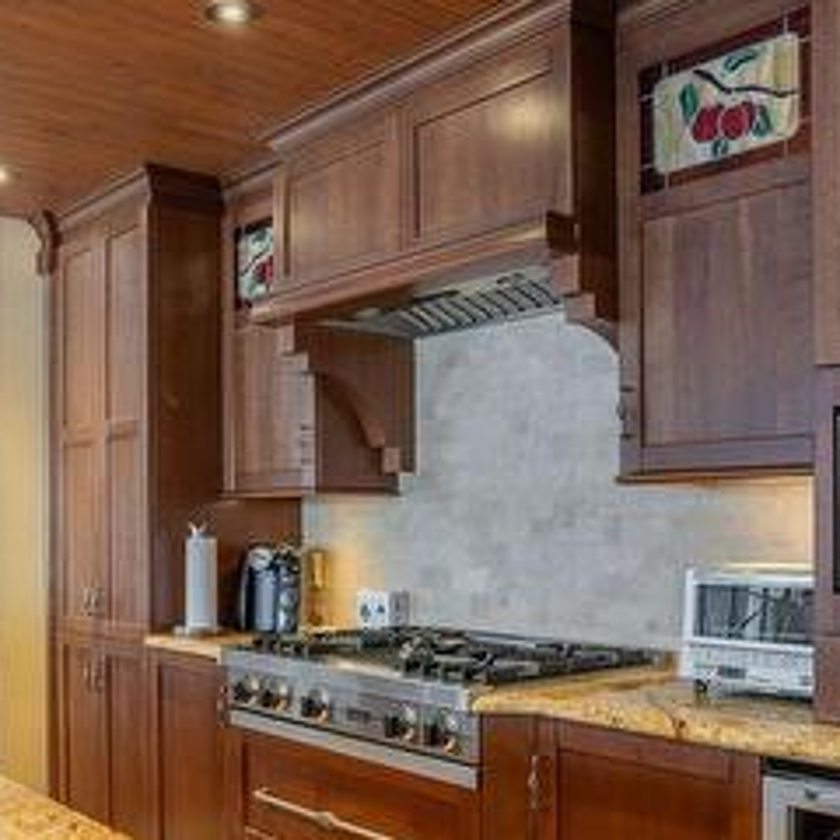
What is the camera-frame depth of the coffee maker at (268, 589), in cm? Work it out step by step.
Edge pixels: (268, 544), (268, 635)
Actual size parallel to the image plane ≈ 30.9 cm
Size in pixels = 635 - 544 = 91 px
Focal length ≈ 1120 px
Distance from the camera = focal length * actual size / size in pixels = 1120 * 30.9 / 91 = 380.3 cm
